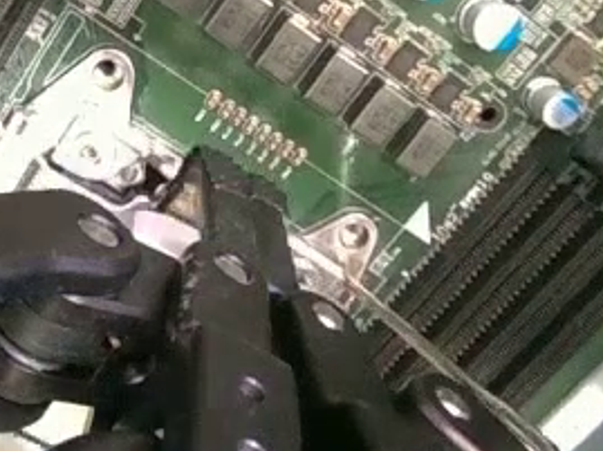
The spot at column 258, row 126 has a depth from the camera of 164 millimeters.
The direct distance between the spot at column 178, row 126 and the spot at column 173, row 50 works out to 14 millimeters.
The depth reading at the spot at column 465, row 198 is 177 millimeters.
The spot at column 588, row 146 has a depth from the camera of 160 millimeters.
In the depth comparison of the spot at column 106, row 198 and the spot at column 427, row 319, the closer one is the spot at column 106, row 198.
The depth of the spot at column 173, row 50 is 156 millimeters.
